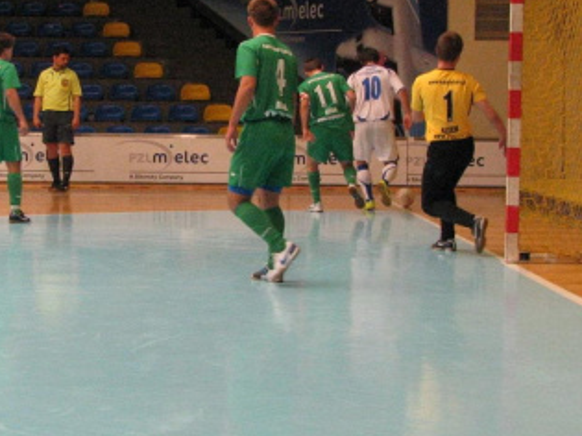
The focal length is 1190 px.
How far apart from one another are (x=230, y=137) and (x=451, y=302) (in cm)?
177

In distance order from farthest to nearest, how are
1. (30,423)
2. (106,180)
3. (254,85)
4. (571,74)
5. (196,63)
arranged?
(196,63) → (106,180) → (571,74) → (254,85) → (30,423)

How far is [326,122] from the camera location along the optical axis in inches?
516

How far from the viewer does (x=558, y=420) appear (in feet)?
15.5

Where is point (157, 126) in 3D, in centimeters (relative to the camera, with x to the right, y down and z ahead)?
(-223, -153, 1983)

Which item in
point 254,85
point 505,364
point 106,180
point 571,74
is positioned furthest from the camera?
point 106,180

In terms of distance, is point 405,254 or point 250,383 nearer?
point 250,383

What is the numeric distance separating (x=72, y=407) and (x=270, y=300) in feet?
9.49

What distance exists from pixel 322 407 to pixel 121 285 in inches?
138

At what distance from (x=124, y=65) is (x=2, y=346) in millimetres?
16307

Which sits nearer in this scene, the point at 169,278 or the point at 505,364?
the point at 505,364

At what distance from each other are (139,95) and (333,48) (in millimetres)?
3697

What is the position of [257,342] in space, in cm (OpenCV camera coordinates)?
(-17, 64, 611)

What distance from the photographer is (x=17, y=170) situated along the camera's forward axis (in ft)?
39.2

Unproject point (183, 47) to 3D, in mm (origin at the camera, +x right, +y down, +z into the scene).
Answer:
(-2203, -3514, 24280)

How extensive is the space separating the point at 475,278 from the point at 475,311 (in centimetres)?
151

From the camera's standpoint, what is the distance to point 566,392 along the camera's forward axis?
518cm

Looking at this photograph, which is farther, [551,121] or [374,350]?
[551,121]

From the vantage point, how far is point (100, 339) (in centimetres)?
618

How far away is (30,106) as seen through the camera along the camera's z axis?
65.9 ft

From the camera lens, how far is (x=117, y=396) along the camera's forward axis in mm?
4952

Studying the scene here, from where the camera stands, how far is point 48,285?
798cm

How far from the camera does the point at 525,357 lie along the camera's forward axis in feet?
19.4
